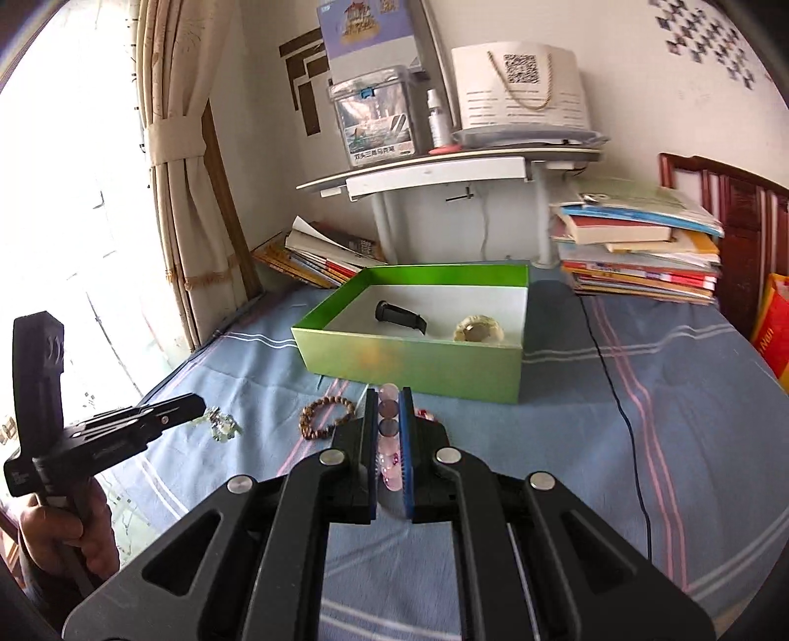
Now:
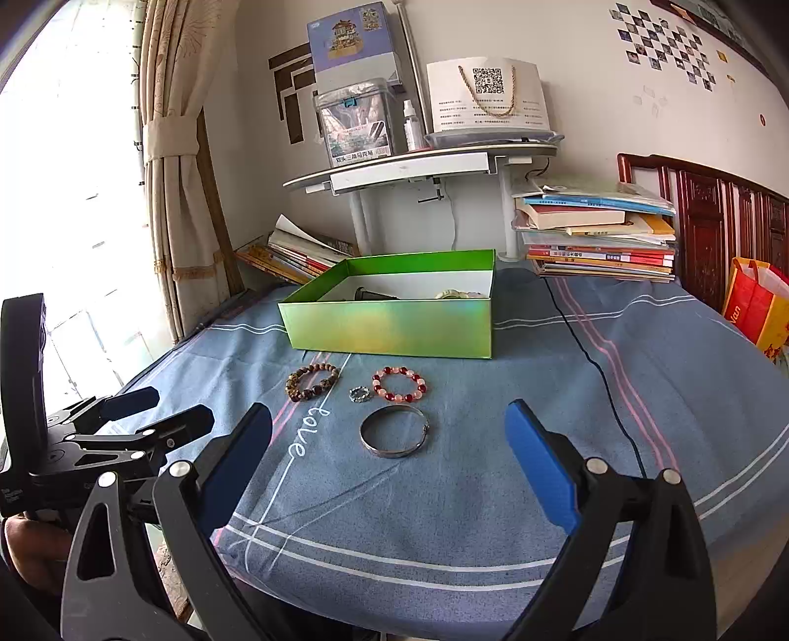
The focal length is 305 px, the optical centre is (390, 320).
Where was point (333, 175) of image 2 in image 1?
[349, 180]
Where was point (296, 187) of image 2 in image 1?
[309, 190]
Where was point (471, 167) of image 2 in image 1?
[505, 174]
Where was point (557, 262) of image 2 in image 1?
[594, 276]
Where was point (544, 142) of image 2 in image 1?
[585, 144]
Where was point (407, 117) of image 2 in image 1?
[432, 109]
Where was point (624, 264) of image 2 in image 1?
[664, 284]
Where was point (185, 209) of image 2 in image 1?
[194, 214]
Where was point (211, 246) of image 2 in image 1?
[224, 250]
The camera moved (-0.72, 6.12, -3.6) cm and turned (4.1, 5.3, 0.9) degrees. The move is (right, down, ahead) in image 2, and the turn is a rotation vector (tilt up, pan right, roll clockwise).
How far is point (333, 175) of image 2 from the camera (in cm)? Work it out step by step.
Match in image 1: (349, 180)
Lens distortion: too large to triangulate
Depth by eye ≈ 44.0 cm
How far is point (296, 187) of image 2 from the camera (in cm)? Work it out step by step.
Match in image 1: (309, 190)
Lens distortion: too large to triangulate
Depth by eye ≈ 48.4 cm
